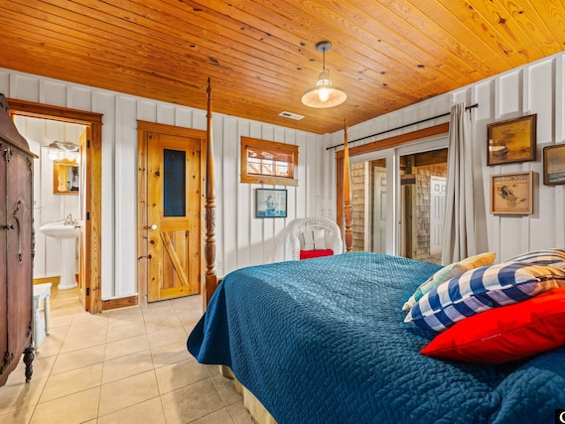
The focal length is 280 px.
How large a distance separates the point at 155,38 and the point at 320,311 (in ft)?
7.77

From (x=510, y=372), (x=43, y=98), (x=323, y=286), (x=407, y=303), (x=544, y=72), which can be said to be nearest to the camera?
(x=510, y=372)

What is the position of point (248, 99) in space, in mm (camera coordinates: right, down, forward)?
(-416, -1388, 3453)

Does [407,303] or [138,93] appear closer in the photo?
[407,303]

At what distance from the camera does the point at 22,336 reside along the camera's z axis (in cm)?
183

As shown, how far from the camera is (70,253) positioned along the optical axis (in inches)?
168

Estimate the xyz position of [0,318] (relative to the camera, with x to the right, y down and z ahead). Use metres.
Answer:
(-1.49, 0.56, 1.49)

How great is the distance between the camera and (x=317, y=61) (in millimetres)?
2536

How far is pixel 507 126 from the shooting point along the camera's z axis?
2640 millimetres

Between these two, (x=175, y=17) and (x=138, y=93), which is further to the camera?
(x=138, y=93)

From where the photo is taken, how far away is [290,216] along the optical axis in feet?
15.3

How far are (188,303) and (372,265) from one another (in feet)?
8.08

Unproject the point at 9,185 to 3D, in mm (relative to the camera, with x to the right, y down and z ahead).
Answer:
(-1550, -152, 1608)

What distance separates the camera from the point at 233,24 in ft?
6.73

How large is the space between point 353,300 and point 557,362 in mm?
795

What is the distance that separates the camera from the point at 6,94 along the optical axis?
2.77 metres

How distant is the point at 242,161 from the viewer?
418 cm

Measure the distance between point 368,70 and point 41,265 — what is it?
17.1ft

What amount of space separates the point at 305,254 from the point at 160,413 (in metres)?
2.72

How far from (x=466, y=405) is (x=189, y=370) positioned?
1.95 m

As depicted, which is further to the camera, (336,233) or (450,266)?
(336,233)

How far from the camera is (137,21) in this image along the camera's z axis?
2.02m

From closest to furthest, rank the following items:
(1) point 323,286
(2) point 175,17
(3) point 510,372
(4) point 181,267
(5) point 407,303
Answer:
(3) point 510,372, (5) point 407,303, (1) point 323,286, (2) point 175,17, (4) point 181,267
